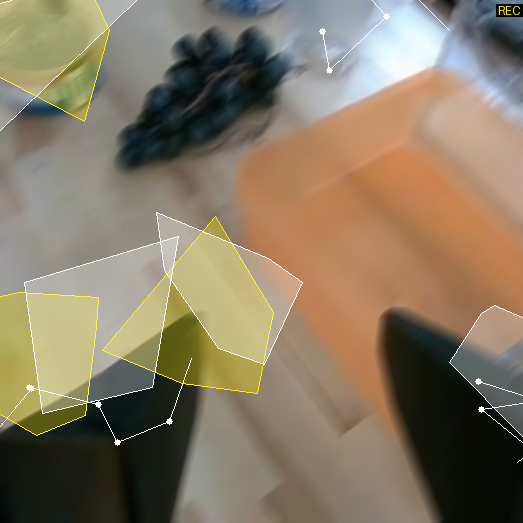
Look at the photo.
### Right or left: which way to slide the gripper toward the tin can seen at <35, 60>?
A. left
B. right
A

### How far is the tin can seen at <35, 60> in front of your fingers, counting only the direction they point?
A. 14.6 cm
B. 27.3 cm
B

